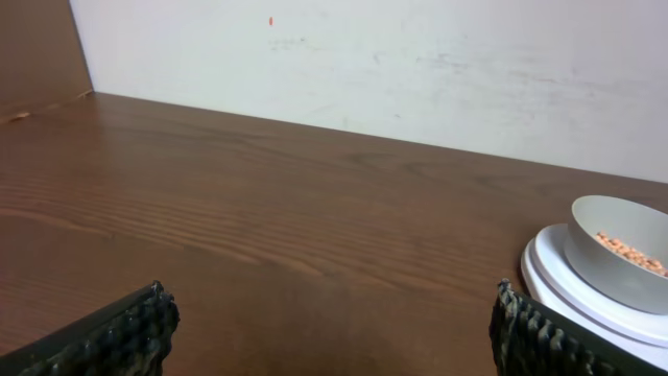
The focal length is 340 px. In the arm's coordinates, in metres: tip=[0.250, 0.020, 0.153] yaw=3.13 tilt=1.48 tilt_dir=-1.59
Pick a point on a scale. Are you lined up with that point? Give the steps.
Scale: pixel (631, 328)
Where the gripper would land if it went straight down: below the image
Gap right in the image: about 0.251 m
Gap up in the image: about 0.107 m
Image right, in the arm's axes = (cos(yaw), sin(yaw)) = (cos(3.13), sin(3.13)) = (-1.000, 0.012)
Image up, in the arm's axes = (-sin(yaw), cos(yaw)) = (-0.012, -1.000)
Move = gap right * image right + gap up * image up = 0.251 * (-1.000, 0.012) + 0.107 * (-0.012, -1.000) = (-0.252, -0.104) m
Target = tip + move = (0.250, 0.020) + (-0.252, -0.104) = (-0.002, -0.084) m
Distance to move = sqrt((-0.252)^2 + (-0.104)^2) = 0.273 m
Lined up (within 0.02 m)? 0.273 >= 0.02, so no
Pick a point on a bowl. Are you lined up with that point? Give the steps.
Bowl: pixel (634, 224)
Where the gripper would land if it went straight down: below the image
Gap right in the image: about 0.307 m
Gap up in the image: about 0.203 m
Image right, in the arm's axes = (cos(yaw), sin(yaw)) = (cos(3.13), sin(3.13)) = (-1.000, 0.012)
Image up, in the arm's axes = (-sin(yaw), cos(yaw)) = (-0.012, -1.000)
Move = gap right * image right + gap up * image up = 0.307 * (-1.000, 0.012) + 0.203 * (-0.012, -1.000) = (-0.309, -0.199) m
Target = tip + move = (0.250, 0.020) + (-0.309, -0.199) = (-0.059, -0.179) m
Distance to move = sqrt((-0.309)^2 + (-0.199)^2) = 0.368 m
Lined up (within 0.02 m)? 0.368 >= 0.02, so no
